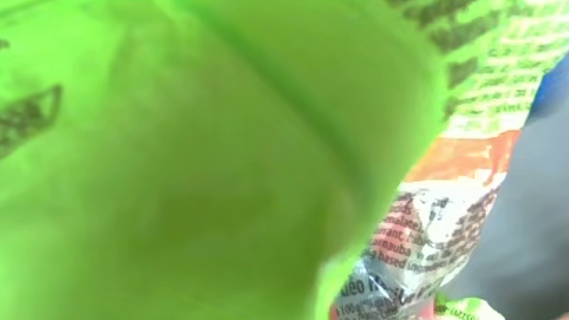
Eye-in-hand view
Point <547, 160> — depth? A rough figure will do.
Somewhere near 0.22 m.
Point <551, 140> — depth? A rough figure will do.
Somewhere near 0.22 m.
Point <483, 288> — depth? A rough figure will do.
Somewhere near 0.22 m.
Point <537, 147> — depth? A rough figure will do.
Somewhere near 0.22 m.
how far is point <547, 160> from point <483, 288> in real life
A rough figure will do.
I'd say 0.07 m.
